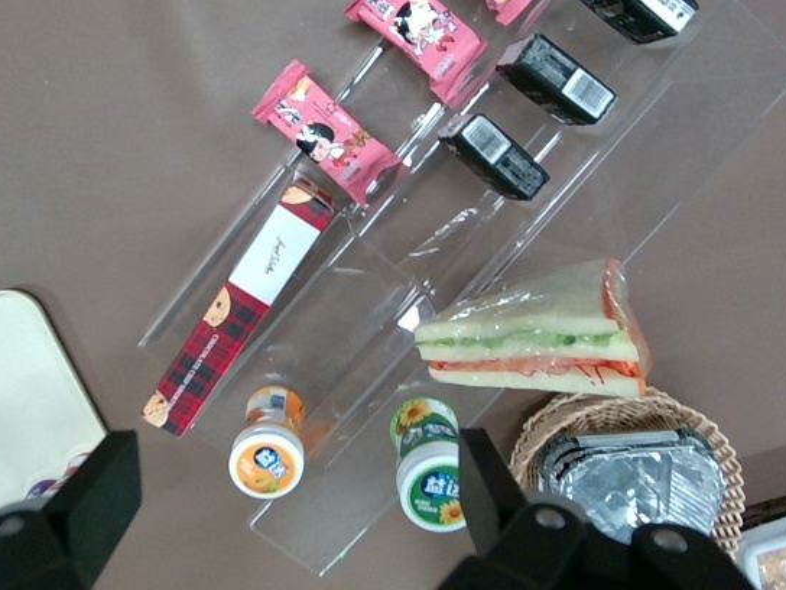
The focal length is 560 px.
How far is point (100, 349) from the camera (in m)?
0.57
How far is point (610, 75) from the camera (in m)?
0.51
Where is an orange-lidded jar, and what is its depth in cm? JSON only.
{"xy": [268, 454], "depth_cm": 40.8}
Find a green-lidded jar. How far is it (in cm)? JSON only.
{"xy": [431, 476], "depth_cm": 34.3}
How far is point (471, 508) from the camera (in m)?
0.12
